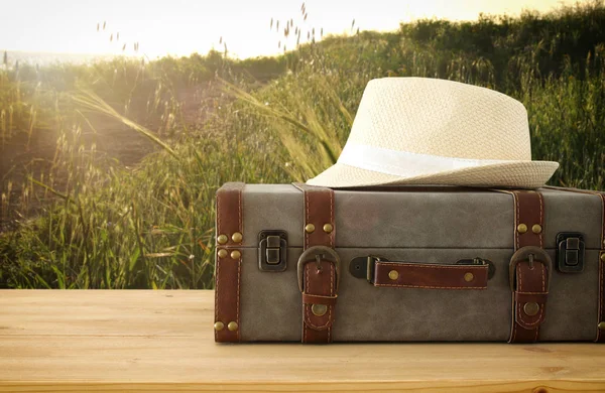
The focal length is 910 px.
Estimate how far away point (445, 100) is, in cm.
103.7
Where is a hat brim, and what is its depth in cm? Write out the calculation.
Location: (446, 177)
Endpoints: (307, 181), (557, 167)
Span in pixels = sqrt((557 - 307)**2 + (181 - 167)**2) = 250 px
Physical span ~ 27.5 cm
Distance = focal length * physical span / span in pixels = 910 * 27.5 / 250 = 100.1 cm
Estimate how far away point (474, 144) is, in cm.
101.8
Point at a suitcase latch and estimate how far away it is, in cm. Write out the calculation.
Location: (272, 250)
Endpoints: (271, 270), (272, 231)
Span in pixels = sqrt((272 - 271)**2 + (270 - 231)**2) = 39 px
Physical span ~ 4.1 cm
Distance = focal length * physical span / span in pixels = 910 * 4.1 / 39 = 95.7 cm
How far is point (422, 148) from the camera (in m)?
1.02
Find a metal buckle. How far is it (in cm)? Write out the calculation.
Location: (317, 258)
Endpoints: (296, 267), (339, 257)
Span in pixels = sqrt((339 - 296)**2 + (267 - 257)**2) = 44 px
Physical span ~ 4.5 cm
Distance = focal length * physical span / span in pixels = 910 * 4.5 / 44 = 93.1 cm
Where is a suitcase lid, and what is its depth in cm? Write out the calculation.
Location: (417, 215)
Endpoints: (245, 212), (599, 221)
Span in pixels = sqrt((599 - 245)**2 + (221 - 212)**2) = 354 px
Physical span ~ 37.0 cm
Distance = focal length * physical span / span in pixels = 910 * 37.0 / 354 = 95.1 cm
